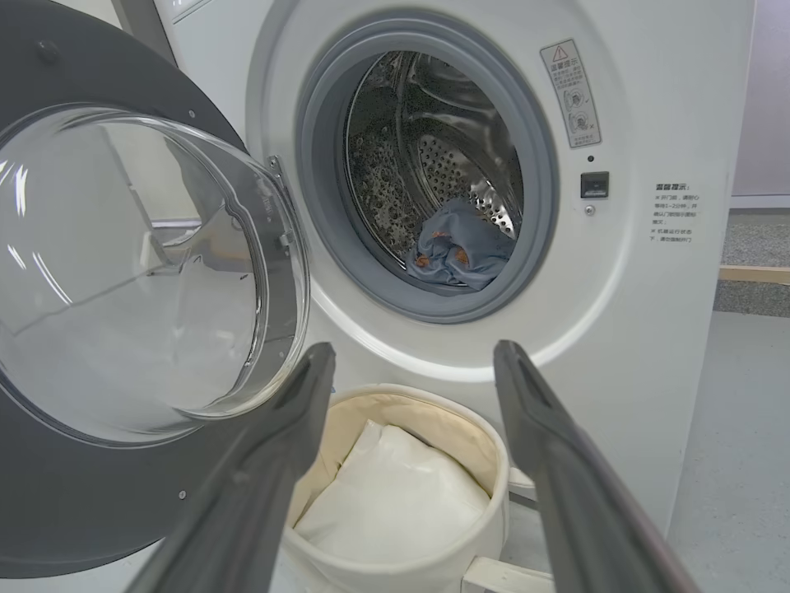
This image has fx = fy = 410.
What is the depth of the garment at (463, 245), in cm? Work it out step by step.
Actual size ≈ 10.9 cm
Opposite edges: (444, 283), (480, 214)
Size in pixels = √((480 - 444)² + (283 - 214)²) = 78 px
Distance = focal length · actual size / size in pixels = 410 · 10.9 / 78 = 57.3 cm
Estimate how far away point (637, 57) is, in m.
0.283
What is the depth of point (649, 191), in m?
0.319
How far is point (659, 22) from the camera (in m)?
0.268
